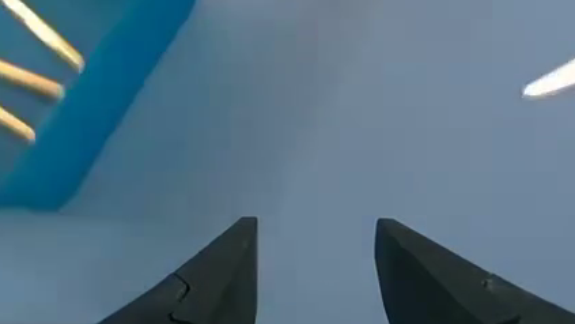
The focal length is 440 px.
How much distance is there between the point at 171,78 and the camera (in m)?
0.263

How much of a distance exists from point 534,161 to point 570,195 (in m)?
0.027

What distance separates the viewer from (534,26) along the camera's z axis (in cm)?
29.7

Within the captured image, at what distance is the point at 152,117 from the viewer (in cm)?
25.4

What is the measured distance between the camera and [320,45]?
0.279 meters

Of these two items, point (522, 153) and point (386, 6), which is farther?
point (386, 6)

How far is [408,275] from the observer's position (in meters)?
0.085

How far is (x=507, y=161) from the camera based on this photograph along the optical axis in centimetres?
26.3

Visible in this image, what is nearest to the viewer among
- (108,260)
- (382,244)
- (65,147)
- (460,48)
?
(382,244)

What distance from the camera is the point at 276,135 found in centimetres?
25.7

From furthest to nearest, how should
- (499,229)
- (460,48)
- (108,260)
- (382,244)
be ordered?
(460,48)
(499,229)
(108,260)
(382,244)

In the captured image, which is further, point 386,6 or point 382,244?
point 386,6

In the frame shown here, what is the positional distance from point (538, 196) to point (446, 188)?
2.17 inches

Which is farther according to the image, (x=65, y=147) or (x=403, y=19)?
(x=403, y=19)

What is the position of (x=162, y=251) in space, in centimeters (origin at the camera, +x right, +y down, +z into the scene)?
(-6.6, 4.7, 23.1)

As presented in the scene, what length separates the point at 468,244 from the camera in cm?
24.5

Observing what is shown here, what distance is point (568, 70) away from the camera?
0.288 meters

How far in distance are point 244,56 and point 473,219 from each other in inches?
6.52

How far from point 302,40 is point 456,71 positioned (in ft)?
0.326

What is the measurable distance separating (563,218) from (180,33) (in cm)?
25.3

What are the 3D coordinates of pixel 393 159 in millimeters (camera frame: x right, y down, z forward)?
(61, -1, 258)

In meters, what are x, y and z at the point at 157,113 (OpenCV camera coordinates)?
(-0.076, -0.028, 0.255)
